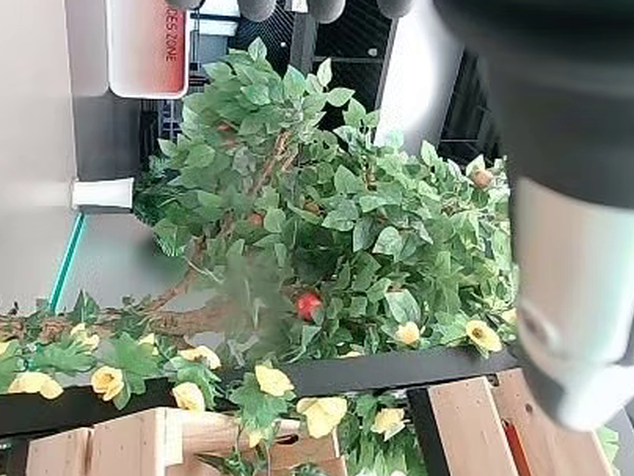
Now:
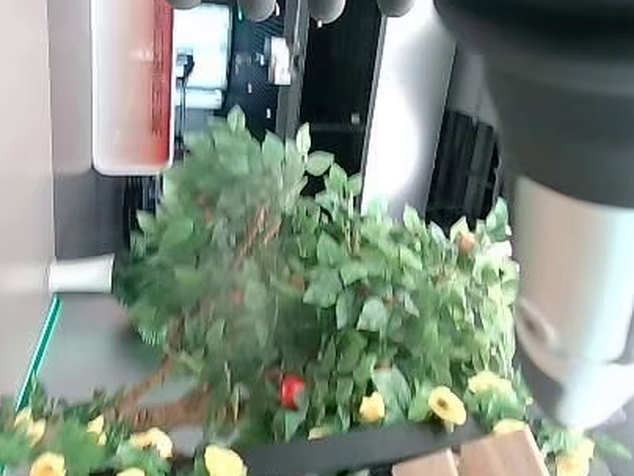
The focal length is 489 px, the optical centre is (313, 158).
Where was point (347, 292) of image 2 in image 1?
[364, 220]
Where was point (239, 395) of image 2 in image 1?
[258, 307]
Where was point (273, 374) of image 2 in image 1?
[290, 290]
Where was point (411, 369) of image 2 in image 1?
[422, 291]
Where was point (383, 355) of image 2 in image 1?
[396, 277]
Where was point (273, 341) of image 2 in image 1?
[291, 261]
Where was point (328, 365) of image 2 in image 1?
[343, 284]
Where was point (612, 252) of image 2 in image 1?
on the gripper
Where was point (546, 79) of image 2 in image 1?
on the gripper
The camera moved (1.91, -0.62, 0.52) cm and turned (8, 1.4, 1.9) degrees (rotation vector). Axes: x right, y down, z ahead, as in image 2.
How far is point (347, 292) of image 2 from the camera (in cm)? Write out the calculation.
Match in image 1: (364, 220)
Lens distortion: small
With the camera's turn undone = (364, 220) rotated by (-8, -1.4, -1.9) degrees = (356, 289)
Shift in x = 356 − 347 = 9 px, too small to triangulate
Depth by eye ≈ 113.2 cm
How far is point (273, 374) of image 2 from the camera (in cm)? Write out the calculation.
Match in image 1: (290, 290)
Lens distortion: small
With the camera's turn undone = (290, 290) rotated by (-8, -1.4, -1.9) degrees = (282, 368)
Shift in x = 282 − 273 = 9 px, too small to triangulate
Depth by eye ≈ 106.1 cm
